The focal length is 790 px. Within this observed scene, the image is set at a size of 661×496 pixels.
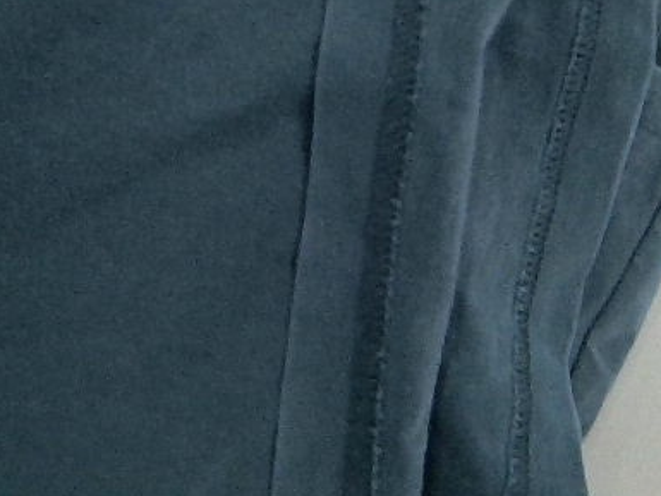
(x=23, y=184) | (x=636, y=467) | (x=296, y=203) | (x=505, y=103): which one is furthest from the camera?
(x=636, y=467)

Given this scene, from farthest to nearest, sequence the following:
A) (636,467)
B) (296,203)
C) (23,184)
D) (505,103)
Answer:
(636,467) > (505,103) > (296,203) > (23,184)

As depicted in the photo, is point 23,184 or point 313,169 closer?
point 23,184

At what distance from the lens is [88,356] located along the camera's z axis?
15.7 centimetres

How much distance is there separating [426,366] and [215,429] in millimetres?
49

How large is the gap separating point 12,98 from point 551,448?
0.462ft

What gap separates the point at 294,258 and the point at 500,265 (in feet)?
0.17

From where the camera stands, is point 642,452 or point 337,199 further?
point 642,452

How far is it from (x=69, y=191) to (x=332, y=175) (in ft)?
0.18

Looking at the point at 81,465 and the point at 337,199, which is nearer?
the point at 81,465

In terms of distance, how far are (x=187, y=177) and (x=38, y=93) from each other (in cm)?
3.3

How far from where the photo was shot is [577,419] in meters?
0.20

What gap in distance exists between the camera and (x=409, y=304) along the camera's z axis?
0.584ft

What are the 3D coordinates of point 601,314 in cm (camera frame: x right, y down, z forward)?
(7.0, 1.7, 20.5)

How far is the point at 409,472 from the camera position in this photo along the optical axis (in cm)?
17.5

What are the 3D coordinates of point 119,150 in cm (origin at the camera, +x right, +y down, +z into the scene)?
(-4.3, -2.0, 16.0)

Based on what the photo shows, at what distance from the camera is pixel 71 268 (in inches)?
6.14

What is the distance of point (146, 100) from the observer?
16.2 cm

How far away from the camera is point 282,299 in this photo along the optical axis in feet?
0.57

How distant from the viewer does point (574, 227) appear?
0.20 meters

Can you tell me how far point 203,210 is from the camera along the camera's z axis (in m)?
0.17

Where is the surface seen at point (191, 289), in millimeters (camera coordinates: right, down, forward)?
(-29, 9, 165)
